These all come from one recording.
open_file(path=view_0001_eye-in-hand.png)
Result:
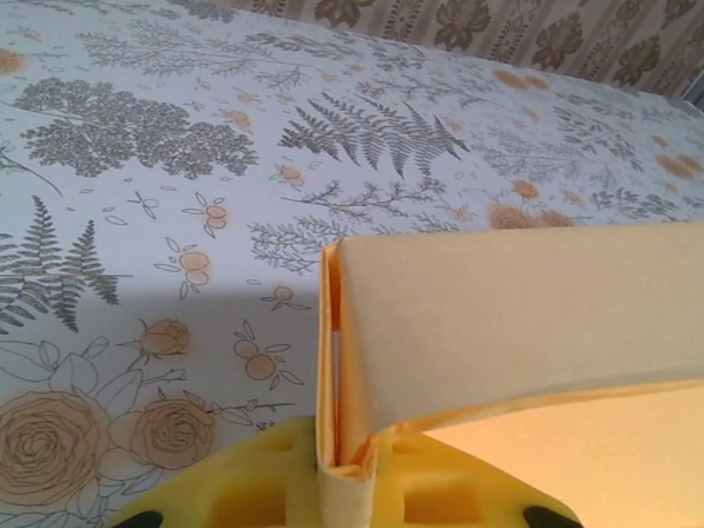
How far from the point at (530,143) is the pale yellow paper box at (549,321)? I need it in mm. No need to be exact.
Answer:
roughly 423mm
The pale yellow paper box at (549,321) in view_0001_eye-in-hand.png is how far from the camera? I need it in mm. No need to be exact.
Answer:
roughly 73mm
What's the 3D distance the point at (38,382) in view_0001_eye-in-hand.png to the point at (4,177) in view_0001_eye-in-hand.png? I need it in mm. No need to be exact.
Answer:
roughly 111mm
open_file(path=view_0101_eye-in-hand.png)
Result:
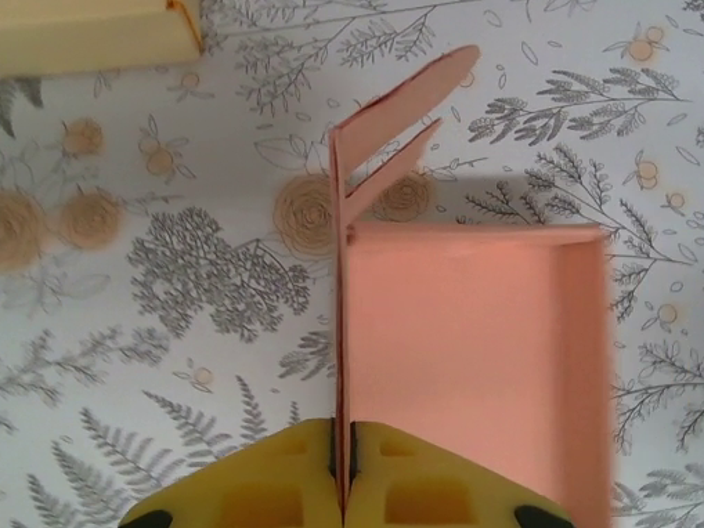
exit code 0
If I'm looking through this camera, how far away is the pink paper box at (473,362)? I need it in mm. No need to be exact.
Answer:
roughly 247mm
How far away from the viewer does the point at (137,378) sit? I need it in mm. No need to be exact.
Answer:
roughly 245mm
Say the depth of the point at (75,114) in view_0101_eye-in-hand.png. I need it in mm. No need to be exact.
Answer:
roughly 250mm
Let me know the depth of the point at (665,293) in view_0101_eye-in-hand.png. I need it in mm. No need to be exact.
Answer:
roughly 261mm
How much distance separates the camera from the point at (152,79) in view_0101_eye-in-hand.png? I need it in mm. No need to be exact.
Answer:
roughly 253mm
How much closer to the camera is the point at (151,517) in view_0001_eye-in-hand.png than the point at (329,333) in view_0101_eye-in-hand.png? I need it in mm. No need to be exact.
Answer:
189mm
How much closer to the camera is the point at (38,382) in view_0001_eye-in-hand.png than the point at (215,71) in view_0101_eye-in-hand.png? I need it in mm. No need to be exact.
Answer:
74mm
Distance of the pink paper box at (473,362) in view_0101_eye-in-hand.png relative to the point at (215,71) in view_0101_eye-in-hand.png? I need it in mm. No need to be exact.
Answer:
roughly 184mm
